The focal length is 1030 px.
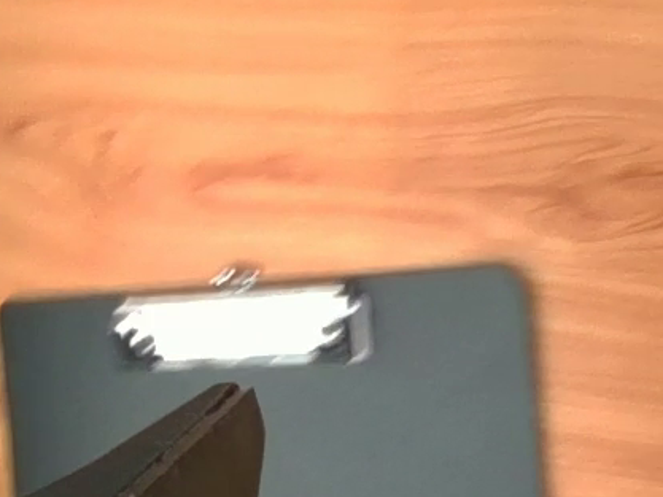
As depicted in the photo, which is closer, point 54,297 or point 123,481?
point 123,481

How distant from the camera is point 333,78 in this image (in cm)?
36.3

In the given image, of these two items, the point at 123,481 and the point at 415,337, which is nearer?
the point at 123,481

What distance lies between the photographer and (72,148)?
40.7cm

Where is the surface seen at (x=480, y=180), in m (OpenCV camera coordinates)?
(0.051, -0.023, 0.342)

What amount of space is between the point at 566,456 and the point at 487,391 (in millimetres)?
34

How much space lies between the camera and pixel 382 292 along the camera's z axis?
354 millimetres

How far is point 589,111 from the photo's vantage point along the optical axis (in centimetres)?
32.6

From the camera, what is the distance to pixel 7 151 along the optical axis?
42.0 cm

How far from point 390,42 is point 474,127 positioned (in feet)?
0.139

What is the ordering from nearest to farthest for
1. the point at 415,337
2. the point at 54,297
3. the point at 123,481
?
the point at 123,481 → the point at 415,337 → the point at 54,297

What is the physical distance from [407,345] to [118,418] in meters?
0.121

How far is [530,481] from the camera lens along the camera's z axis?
33.5 centimetres

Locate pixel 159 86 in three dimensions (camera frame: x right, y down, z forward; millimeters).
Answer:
(-61, -59, 391)

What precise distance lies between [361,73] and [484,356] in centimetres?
10.6

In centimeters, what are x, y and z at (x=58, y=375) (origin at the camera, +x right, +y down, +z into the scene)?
(-10.3, 5.0, 41.1)

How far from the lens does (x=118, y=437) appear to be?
0.402 metres

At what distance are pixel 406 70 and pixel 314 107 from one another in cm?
3.6

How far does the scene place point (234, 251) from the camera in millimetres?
380

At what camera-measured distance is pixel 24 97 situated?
0.415m

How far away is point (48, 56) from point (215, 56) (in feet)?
0.235

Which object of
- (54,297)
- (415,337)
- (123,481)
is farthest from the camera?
(54,297)
